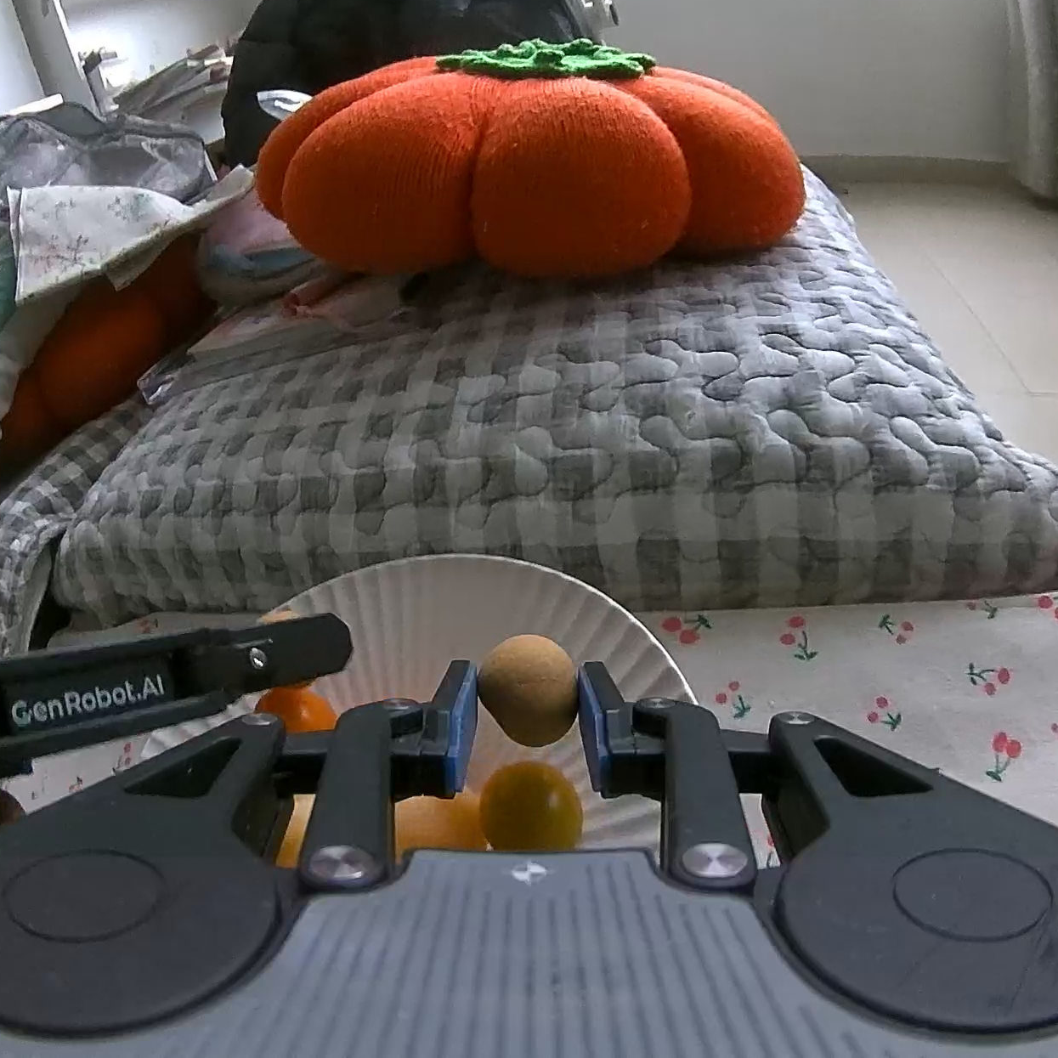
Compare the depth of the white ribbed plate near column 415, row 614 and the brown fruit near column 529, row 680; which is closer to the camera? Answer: The brown fruit
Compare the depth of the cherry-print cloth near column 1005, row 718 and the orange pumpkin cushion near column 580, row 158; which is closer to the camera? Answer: The cherry-print cloth
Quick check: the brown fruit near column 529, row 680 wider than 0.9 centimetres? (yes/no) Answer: Yes
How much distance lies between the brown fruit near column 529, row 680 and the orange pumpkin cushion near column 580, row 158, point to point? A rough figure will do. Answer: About 10 inches
